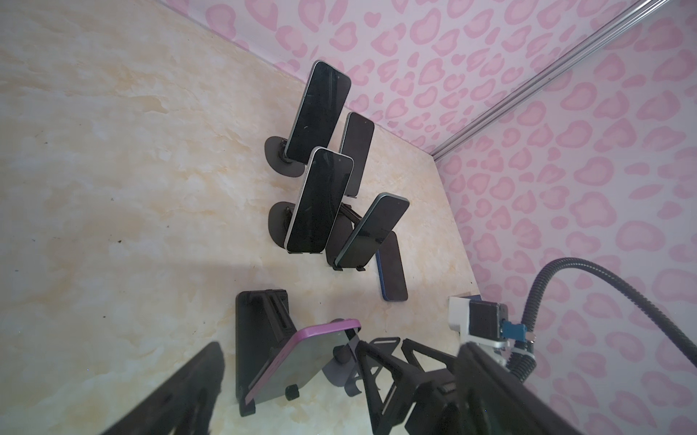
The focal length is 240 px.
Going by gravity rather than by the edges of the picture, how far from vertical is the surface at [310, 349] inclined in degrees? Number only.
21
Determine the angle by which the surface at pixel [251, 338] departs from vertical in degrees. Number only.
82
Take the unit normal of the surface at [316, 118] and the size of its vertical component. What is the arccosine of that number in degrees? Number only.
59
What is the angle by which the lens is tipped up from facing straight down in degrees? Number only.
48
